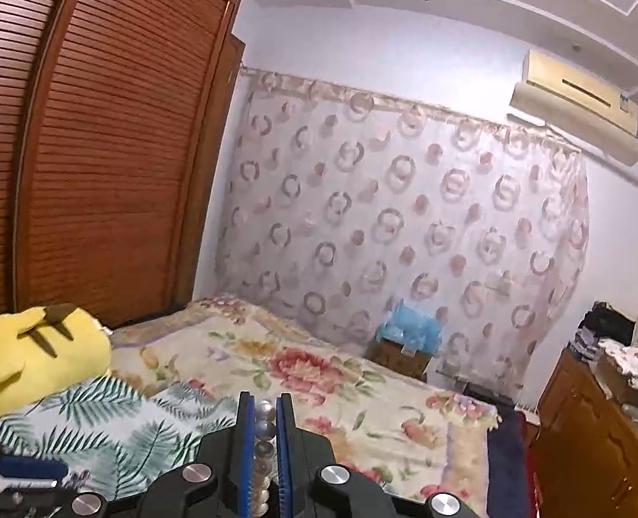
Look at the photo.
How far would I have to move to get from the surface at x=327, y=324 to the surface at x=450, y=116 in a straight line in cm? 150.7 centimetres.
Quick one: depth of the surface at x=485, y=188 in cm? 187.4 centimetres.
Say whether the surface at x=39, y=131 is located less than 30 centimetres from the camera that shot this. No.
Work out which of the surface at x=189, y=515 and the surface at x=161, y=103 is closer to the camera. The surface at x=189, y=515.
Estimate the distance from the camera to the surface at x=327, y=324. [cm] 221.5 centimetres.
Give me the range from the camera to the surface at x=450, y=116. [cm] 189.3 centimetres.
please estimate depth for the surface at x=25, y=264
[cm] 71.3 centimetres.
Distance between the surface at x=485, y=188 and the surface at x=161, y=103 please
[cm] 169.2 centimetres.
